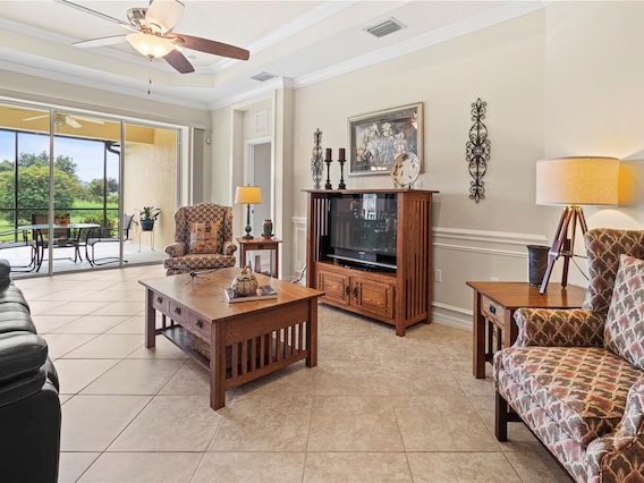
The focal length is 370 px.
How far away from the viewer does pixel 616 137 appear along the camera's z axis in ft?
7.57

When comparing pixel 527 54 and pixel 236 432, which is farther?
pixel 527 54

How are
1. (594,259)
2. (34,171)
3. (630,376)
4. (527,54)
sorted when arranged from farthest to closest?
(34,171), (527,54), (594,259), (630,376)

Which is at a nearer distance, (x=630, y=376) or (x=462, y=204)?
(x=630, y=376)

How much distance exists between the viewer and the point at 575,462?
121 cm

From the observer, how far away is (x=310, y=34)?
397 centimetres

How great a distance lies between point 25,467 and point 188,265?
11.0ft

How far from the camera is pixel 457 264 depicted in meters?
3.49

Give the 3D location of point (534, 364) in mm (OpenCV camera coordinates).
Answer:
(891, 515, 1508)

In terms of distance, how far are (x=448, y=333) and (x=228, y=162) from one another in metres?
4.75

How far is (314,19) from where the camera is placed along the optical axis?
153 inches

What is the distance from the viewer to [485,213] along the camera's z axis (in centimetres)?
328

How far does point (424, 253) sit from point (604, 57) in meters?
1.96

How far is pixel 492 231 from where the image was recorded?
128 inches

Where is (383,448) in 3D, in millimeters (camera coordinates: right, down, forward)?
(298, 993, 1757)

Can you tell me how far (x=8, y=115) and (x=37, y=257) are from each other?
79.7 inches

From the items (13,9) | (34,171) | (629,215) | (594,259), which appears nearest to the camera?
(594,259)

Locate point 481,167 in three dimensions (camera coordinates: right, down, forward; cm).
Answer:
(145, -67, 329)

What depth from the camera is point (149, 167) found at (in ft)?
22.4

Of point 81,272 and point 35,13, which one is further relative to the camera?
point 81,272

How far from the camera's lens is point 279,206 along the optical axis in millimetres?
5253

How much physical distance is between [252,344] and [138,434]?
731 mm

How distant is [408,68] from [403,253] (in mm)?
1996
